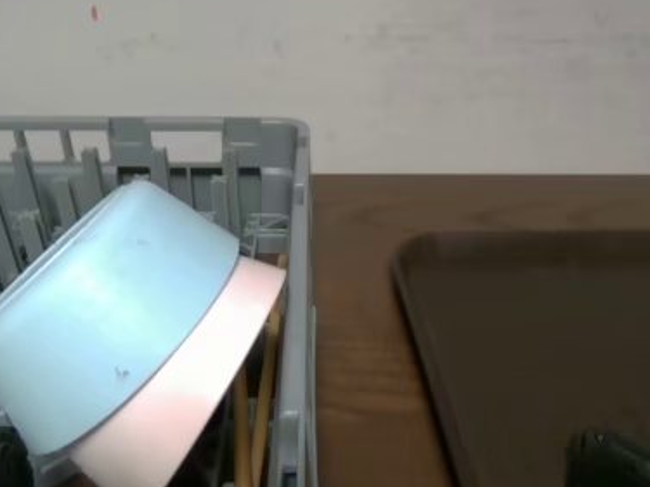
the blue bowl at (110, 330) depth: 7 in
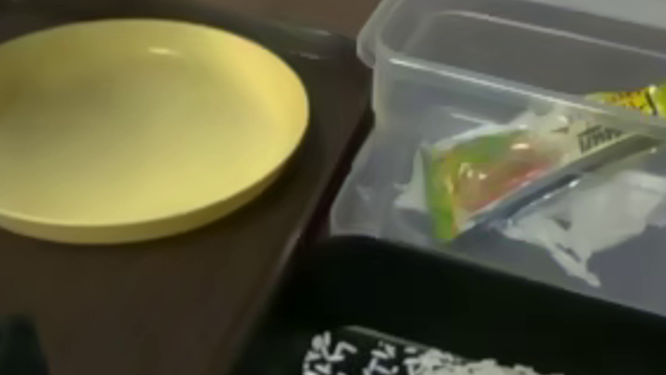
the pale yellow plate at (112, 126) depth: 16 in
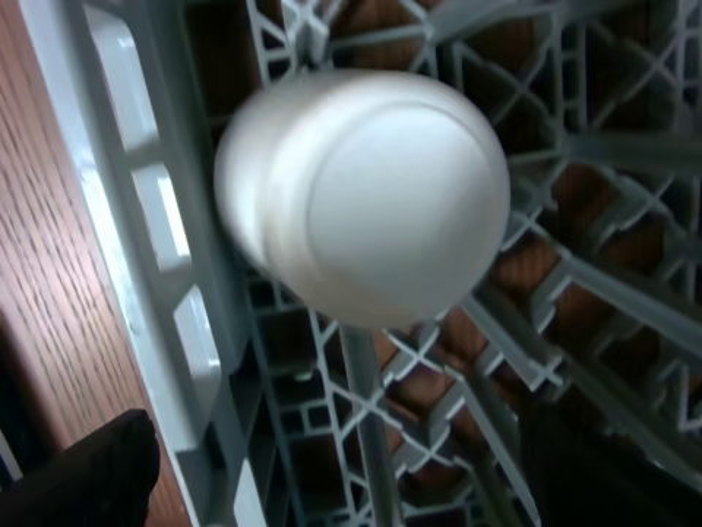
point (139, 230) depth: 5 in
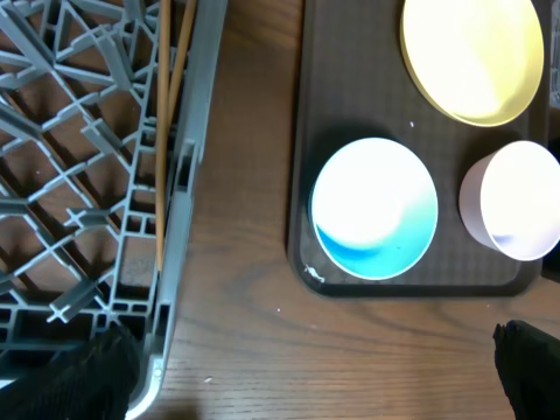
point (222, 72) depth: 13 in
